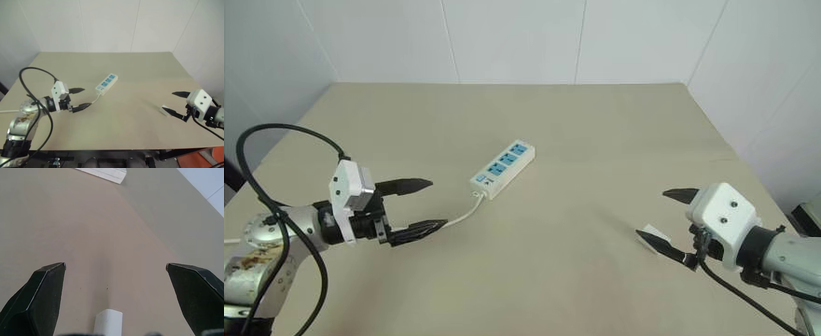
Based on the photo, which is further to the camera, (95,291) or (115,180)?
(115,180)

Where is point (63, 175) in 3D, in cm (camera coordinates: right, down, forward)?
(-9.5, -15.2, 32.5)

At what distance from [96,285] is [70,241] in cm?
7.7

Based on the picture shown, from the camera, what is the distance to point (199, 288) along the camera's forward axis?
7.4 cm

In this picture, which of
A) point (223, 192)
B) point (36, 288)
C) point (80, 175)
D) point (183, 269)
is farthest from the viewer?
point (223, 192)

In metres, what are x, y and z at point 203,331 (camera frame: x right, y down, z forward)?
(0.039, 0.034, 0.074)

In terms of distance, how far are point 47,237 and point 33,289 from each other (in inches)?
7.38

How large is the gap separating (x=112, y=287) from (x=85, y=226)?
112 mm

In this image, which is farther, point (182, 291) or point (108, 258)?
point (108, 258)

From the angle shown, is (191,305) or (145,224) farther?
(145,224)

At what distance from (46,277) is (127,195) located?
371 millimetres

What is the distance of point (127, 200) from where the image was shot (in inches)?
15.45

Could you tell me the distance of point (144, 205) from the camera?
0.417 metres

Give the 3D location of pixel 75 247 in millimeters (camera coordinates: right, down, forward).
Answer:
(-55, -7, 252)

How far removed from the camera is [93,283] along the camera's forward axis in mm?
236

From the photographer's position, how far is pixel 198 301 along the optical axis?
0.248 feet

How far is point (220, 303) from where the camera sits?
0.064 m

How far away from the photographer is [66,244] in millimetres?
247

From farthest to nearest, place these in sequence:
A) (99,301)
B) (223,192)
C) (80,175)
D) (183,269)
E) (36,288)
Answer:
1. (223,192)
2. (80,175)
3. (99,301)
4. (183,269)
5. (36,288)

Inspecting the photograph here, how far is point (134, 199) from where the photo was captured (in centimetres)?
40.9

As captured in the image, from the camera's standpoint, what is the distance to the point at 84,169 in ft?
1.159

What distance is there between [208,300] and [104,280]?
0.185 meters
